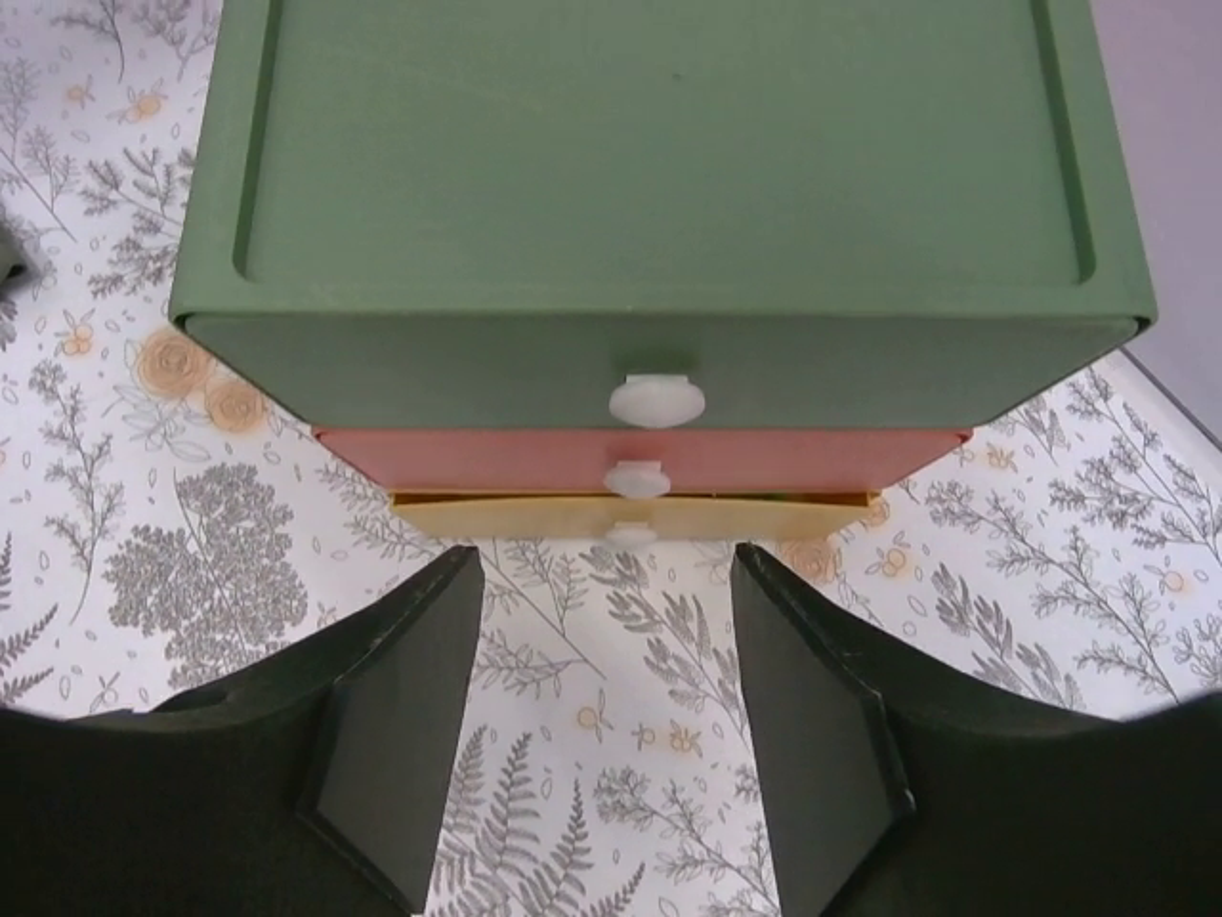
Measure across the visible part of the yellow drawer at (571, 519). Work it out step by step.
Actual span: about 18.2 cm
Edges: (405, 519), (856, 519)
Apparent span = 856 - 405 = 451 px
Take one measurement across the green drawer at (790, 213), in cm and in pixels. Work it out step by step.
Actual span: about 18.2 cm
Edges: (189, 213), (1133, 213)
Apparent span = 1133 - 189 = 944 px
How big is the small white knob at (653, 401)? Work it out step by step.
Actual span: about 2.1 cm
Edges: (610, 401), (705, 401)
Apparent span = 705 - 610 = 95 px
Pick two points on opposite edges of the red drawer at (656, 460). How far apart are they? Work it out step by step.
Actual span: about 19.0 cm
Edges: (344, 460), (934, 460)
Apparent span = 934 - 344 = 590 px
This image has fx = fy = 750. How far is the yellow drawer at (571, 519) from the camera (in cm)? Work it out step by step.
Distance from the camera = focal length * actual span / apparent span = 750 * 18.2 / 451 = 30.3 cm
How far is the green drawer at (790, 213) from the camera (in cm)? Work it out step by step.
Distance from the camera = focal length * actual span / apparent span = 750 * 18.2 / 944 = 14.5 cm
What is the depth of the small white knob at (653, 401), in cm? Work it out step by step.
Distance from the camera = focal length * actual span / apparent span = 750 * 2.1 / 95 = 16.6 cm
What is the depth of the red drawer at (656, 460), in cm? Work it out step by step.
Distance from the camera = focal length * actual span / apparent span = 750 * 19.0 / 590 = 24.2 cm
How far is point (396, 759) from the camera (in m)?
0.09
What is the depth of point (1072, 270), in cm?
14.2
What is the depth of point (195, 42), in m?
0.42
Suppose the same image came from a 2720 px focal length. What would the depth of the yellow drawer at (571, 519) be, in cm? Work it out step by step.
Distance from the camera = focal length * actual span / apparent span = 2720 * 18.2 / 451 = 109.8 cm
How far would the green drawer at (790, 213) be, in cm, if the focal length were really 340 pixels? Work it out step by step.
Distance from the camera = focal length * actual span / apparent span = 340 * 18.2 / 944 = 6.6 cm
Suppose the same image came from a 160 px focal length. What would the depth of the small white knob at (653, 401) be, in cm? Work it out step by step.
Distance from the camera = focal length * actual span / apparent span = 160 * 2.1 / 95 = 3.5 cm
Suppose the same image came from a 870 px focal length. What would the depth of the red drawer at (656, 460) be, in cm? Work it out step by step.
Distance from the camera = focal length * actual span / apparent span = 870 * 19.0 / 590 = 28.0 cm
